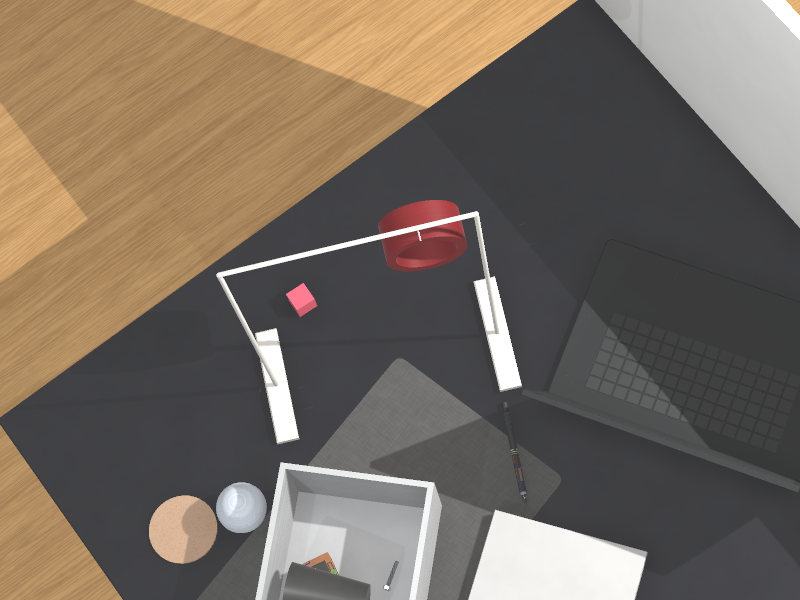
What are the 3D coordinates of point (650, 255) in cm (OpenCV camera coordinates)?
(34.0, -6.0, 286.3)

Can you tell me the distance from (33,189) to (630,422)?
1472 mm

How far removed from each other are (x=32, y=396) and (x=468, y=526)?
0.629 m

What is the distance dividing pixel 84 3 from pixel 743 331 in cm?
161.1

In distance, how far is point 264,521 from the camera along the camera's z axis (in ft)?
9.200

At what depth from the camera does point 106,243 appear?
3.727m

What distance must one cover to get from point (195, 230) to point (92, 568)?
2.038 feet

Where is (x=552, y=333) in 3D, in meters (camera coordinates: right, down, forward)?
(0.206, 0.045, 2.852)

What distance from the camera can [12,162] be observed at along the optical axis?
3799 mm

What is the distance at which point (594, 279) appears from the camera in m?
2.859

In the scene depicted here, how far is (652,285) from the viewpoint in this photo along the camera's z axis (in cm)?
284.8

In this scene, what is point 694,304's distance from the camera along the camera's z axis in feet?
9.295

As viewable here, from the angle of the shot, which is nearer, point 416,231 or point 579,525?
point 416,231

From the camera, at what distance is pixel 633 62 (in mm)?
2974

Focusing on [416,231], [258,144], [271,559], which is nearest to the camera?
[416,231]

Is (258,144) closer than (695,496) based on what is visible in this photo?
No

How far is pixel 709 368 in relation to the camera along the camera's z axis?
9.187 feet
